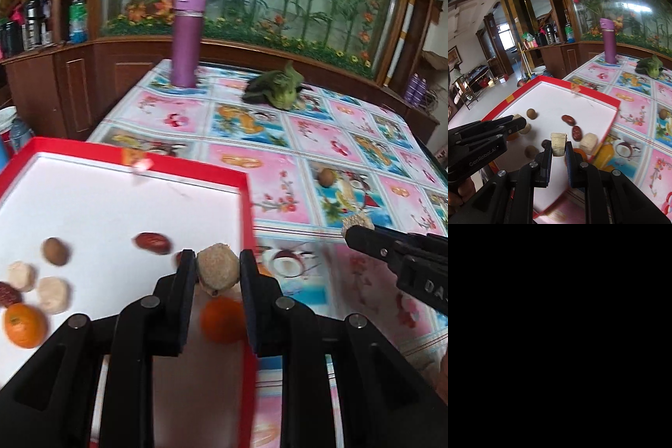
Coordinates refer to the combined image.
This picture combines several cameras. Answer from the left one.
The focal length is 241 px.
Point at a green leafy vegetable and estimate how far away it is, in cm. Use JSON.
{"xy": [277, 90], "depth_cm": 43.1}
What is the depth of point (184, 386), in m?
0.122
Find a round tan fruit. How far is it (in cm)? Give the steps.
Position in the image: (218, 269)
Opposite edges: (209, 246), (227, 289)
Apparent span = sqrt((227 - 209)**2 + (289 - 246)**2) = 47 px
True span ~ 2.3 cm
Depth = focal length * true span / apparent span = 241 * 2.3 / 47 = 11.8 cm
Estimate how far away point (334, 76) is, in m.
1.172
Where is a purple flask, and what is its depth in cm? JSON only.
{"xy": [188, 37], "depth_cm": 40.4}
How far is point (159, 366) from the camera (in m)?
0.129
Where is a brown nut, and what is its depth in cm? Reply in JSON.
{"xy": [55, 250], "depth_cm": 15.0}
